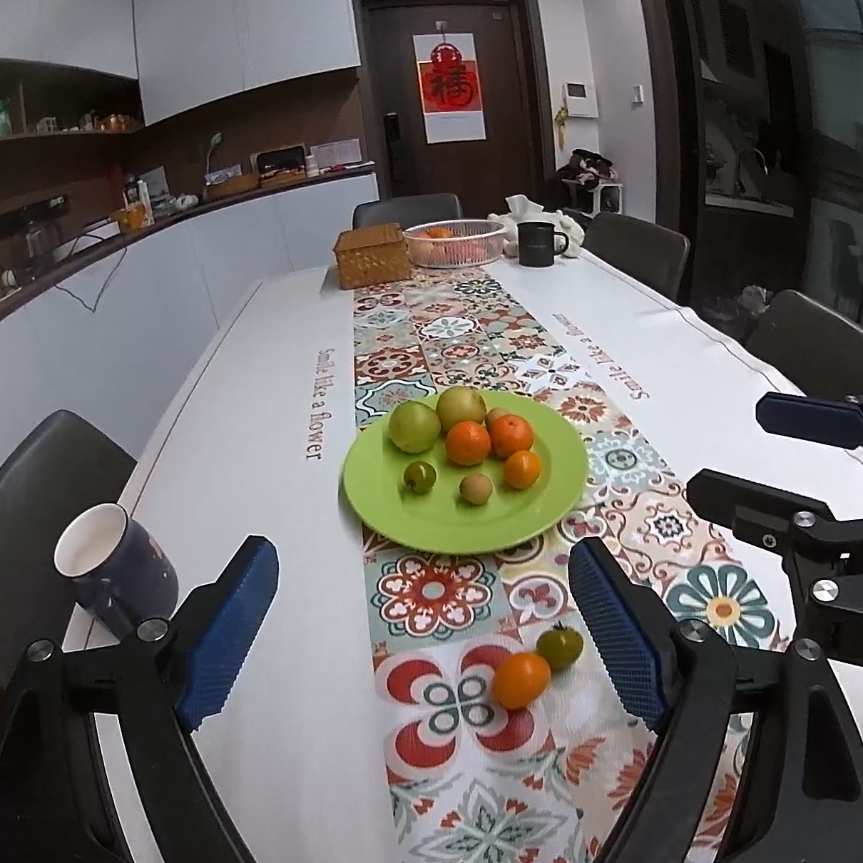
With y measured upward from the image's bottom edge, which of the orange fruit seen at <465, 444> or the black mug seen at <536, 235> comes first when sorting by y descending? the black mug
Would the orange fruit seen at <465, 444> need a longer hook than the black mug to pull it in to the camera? no
